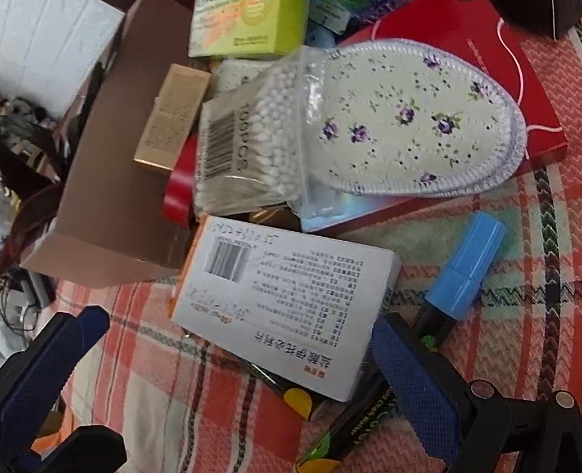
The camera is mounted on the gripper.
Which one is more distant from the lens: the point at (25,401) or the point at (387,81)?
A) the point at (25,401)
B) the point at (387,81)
B) the point at (387,81)
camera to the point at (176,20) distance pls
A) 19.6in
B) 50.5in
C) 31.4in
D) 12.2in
D) 12.2in
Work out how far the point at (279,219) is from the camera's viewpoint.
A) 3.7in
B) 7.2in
B) 7.2in
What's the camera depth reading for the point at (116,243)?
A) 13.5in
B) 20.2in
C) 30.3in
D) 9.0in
D) 9.0in
